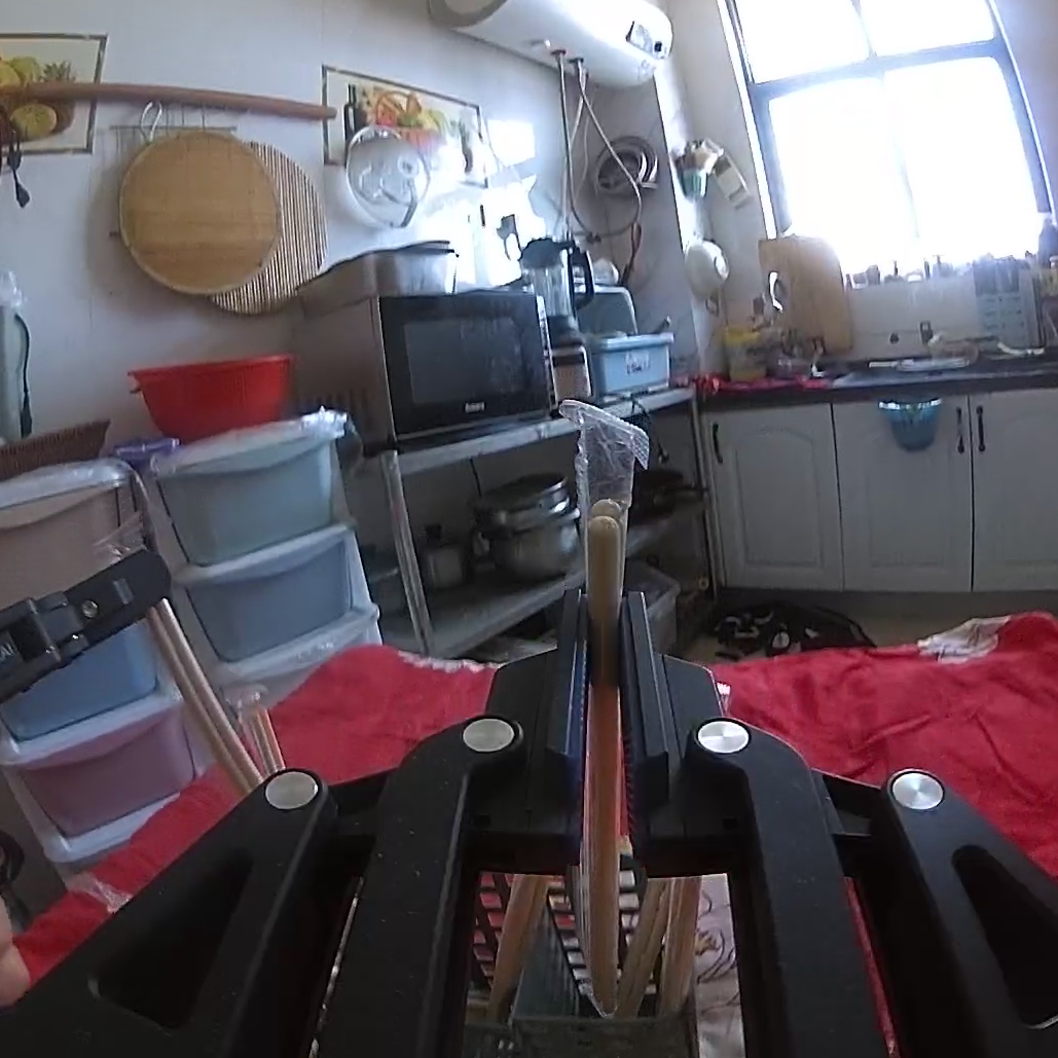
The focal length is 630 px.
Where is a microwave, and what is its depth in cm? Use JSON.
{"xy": [422, 367], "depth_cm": 109.8}
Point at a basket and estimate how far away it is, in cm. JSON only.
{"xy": [205, 399], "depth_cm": 82.4}
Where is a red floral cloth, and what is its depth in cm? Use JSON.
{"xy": [1010, 710], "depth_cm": 38.6}
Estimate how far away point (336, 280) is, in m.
1.119
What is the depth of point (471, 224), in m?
1.712
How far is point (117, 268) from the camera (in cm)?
89.9
